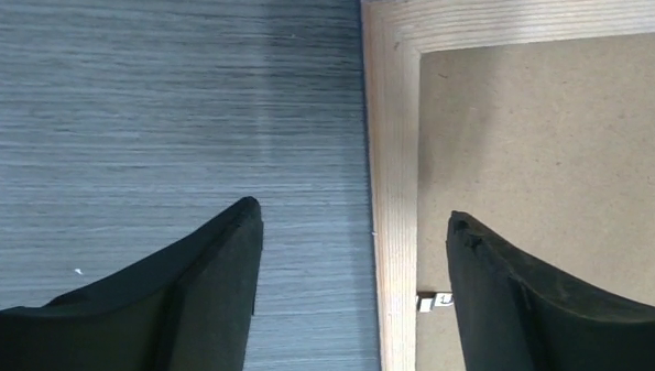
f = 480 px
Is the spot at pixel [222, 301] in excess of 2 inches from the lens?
yes
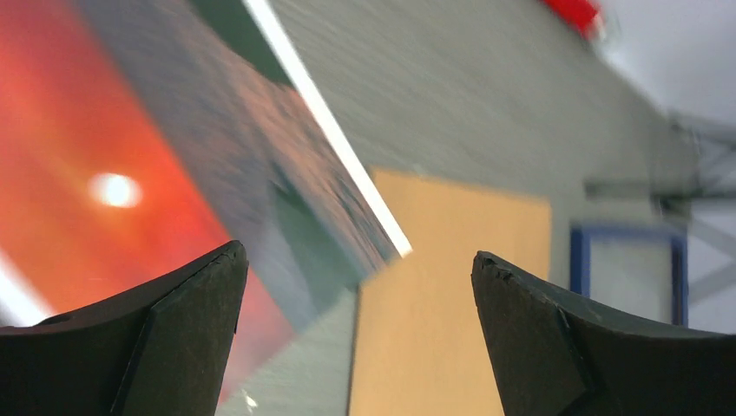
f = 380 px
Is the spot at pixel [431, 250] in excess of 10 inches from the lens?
yes
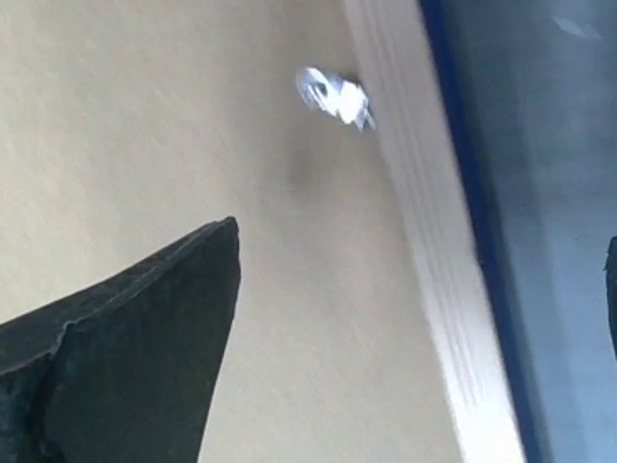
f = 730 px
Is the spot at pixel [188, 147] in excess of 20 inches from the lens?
no
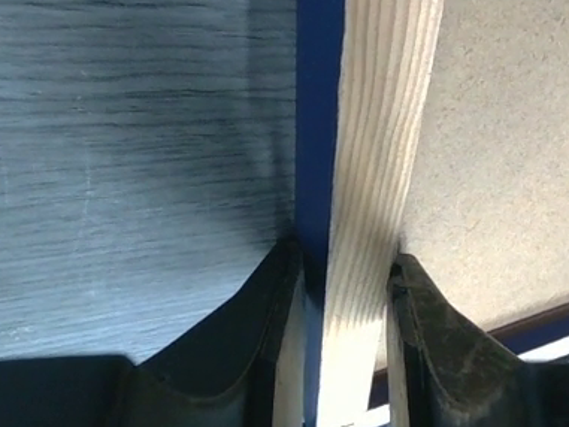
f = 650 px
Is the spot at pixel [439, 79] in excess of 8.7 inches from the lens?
no
